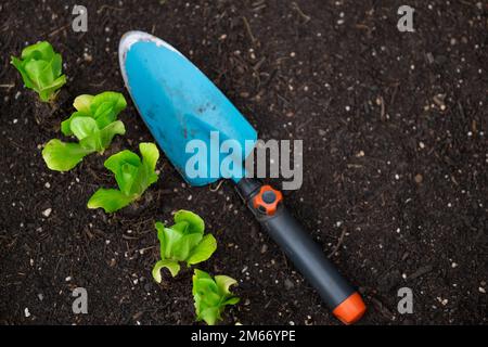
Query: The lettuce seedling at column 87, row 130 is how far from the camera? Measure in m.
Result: 0.91 metres.
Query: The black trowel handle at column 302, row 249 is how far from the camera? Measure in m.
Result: 0.93 metres.
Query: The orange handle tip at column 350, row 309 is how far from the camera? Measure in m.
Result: 0.91 metres.
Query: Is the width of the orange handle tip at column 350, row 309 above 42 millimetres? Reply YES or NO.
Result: NO.
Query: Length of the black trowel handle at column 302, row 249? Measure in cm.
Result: 17 centimetres.
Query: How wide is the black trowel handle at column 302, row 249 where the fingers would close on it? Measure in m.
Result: 0.03 metres.
